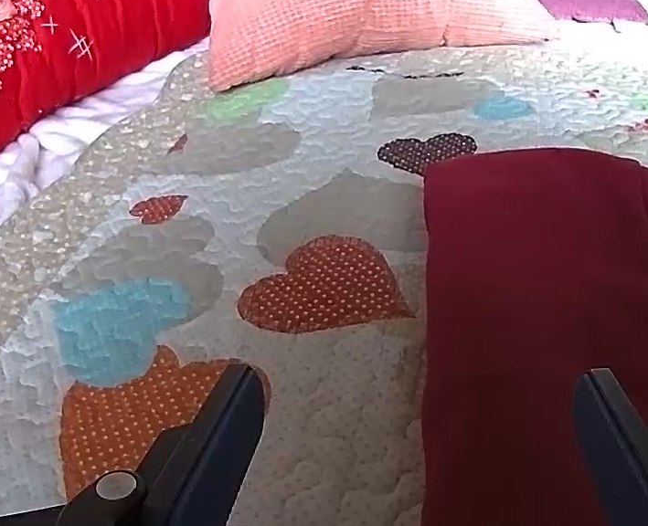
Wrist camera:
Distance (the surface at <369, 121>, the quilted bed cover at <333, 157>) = 6.3 cm
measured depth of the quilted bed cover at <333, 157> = 44.9 cm
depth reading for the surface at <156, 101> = 57.3 cm
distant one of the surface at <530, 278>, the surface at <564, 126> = the surface at <564, 126>
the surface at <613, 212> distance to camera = 24.7 cm
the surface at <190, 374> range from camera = 27.9 cm
